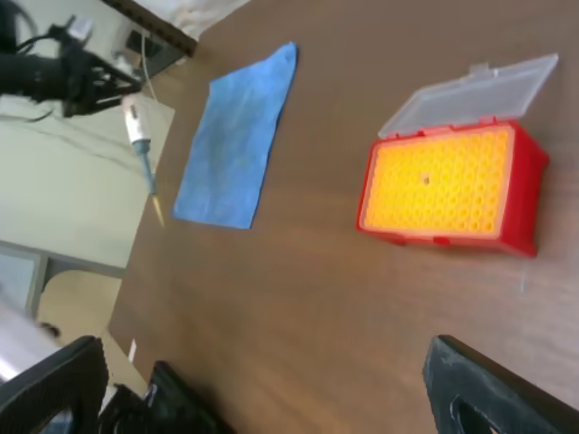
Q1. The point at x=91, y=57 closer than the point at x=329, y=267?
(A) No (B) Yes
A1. A

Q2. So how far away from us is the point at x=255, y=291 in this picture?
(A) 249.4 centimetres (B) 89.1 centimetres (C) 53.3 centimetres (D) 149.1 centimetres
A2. C

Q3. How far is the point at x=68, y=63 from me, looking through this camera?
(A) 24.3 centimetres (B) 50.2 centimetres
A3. B

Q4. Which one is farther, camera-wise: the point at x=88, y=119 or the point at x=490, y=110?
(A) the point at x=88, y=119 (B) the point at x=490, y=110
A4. A

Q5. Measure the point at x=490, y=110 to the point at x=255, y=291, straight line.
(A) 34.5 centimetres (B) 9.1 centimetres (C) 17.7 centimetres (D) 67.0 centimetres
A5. A

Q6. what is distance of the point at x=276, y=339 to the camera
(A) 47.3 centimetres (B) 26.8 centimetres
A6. A

